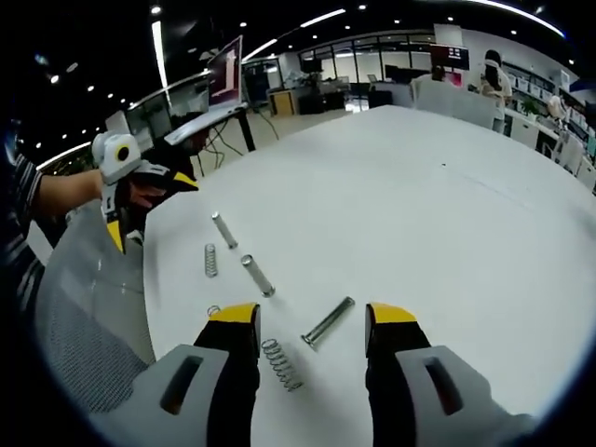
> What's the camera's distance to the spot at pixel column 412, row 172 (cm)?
Depth: 33.2 cm.
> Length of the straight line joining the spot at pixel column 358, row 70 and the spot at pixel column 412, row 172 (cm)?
545.9 cm
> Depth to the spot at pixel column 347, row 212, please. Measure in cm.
The spot at pixel column 347, row 212 sits about 28.0 cm away.
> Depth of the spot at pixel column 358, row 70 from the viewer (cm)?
Looks like 396.9 cm.
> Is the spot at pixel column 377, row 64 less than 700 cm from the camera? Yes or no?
yes
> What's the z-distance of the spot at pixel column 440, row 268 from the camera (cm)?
That's 17.7 cm.
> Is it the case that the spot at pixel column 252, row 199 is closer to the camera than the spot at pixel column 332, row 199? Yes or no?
no
